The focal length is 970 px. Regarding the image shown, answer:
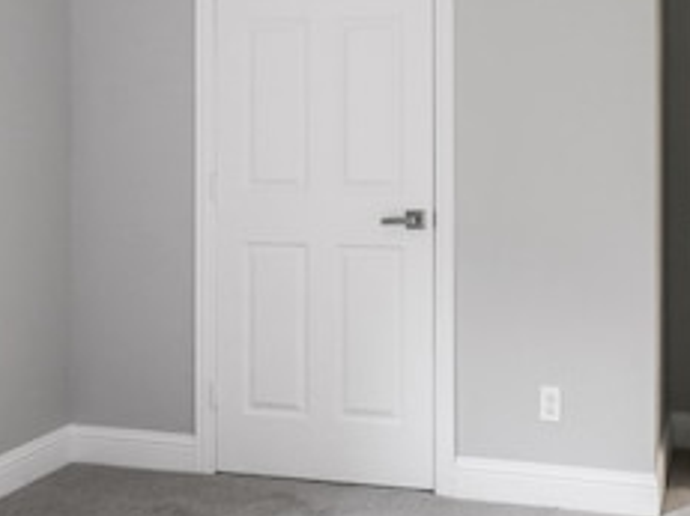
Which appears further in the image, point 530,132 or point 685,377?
point 685,377

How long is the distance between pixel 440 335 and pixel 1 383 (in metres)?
1.55

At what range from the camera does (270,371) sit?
371 cm

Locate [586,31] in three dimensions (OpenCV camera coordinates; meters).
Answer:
(0.80, -0.75, 3.06)

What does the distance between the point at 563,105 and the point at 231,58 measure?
4.11ft

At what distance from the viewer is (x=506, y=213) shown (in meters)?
3.25

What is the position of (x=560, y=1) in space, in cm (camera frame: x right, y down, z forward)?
(71, -85, 308)

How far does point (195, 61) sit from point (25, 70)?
0.59m

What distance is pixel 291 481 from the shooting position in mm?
3683

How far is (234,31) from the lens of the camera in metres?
3.60

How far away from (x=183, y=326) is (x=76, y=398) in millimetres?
543

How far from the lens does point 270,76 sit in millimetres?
3573

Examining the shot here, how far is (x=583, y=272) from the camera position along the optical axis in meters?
3.16

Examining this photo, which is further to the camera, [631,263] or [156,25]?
[156,25]

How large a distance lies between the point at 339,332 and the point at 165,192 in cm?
84

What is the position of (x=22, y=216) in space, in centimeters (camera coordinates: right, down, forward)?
(-113, -17, 374)

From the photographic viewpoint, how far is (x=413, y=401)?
3.48 m

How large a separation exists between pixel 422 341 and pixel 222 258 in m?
0.82

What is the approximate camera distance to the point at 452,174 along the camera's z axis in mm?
3319

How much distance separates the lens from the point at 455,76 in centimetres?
327
